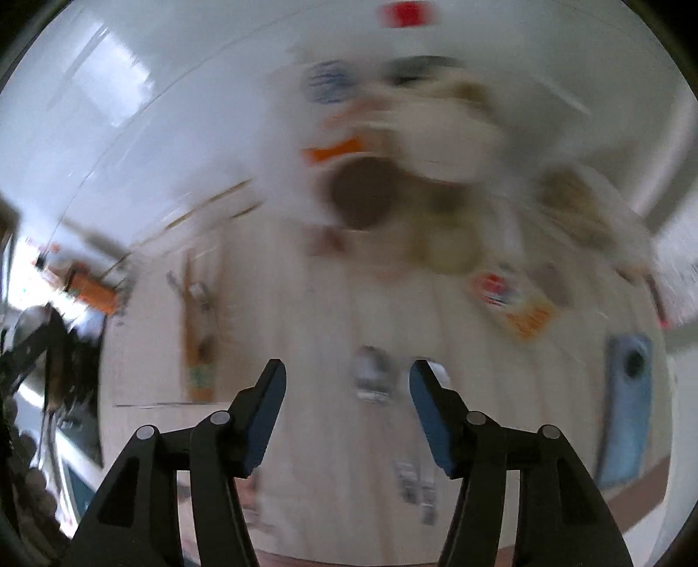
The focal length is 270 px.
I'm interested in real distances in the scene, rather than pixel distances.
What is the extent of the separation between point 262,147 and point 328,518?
364 millimetres

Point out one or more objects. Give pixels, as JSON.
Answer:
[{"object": "blue cloth", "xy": [624, 401]}]

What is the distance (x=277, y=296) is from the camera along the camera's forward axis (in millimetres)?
307

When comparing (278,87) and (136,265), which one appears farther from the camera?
(136,265)

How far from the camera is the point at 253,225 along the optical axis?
36.3cm

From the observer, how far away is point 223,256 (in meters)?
0.363

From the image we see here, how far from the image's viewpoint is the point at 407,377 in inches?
9.19

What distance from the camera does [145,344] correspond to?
368 millimetres

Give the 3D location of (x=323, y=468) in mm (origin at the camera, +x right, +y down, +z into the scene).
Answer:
(-24, 167, 225)

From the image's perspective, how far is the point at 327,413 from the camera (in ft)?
0.799

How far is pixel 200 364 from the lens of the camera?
1.022 feet

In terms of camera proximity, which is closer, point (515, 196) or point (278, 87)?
point (278, 87)

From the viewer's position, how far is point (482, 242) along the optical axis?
243 mm

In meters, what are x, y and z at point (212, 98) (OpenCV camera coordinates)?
(-0.149, -0.219, 0.206)

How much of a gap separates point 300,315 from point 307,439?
13.1 centimetres

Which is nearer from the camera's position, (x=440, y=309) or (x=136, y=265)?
(x=440, y=309)

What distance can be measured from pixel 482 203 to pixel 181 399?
44.8cm

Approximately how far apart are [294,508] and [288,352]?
175 mm
